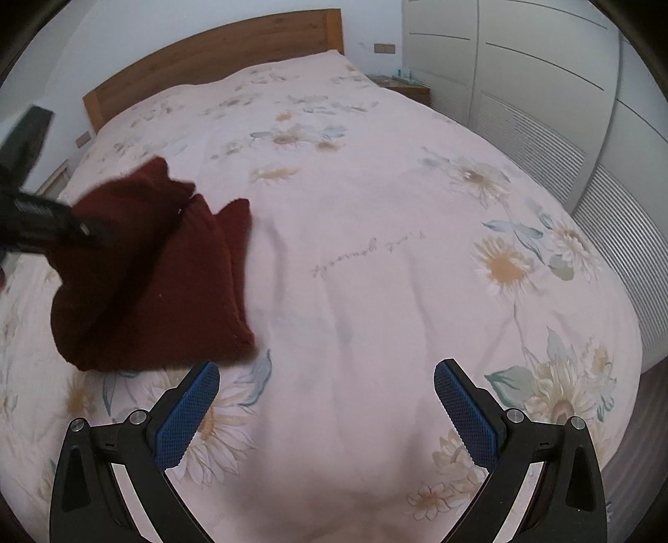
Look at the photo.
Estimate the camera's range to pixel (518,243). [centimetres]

Approximately 27.3 cm

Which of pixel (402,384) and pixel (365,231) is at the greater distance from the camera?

Pixel (365,231)

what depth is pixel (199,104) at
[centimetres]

Approximately 84.9 cm

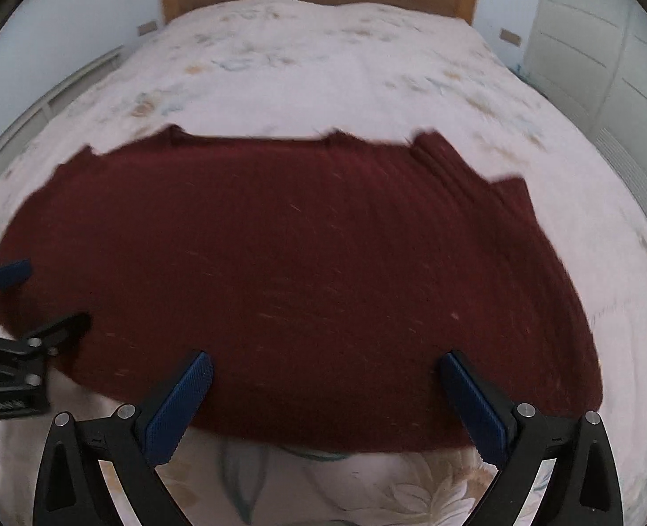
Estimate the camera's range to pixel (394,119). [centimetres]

Approximately 28.0 cm

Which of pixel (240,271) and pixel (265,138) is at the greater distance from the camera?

Pixel (265,138)

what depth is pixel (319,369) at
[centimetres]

Approximately 11.5 cm

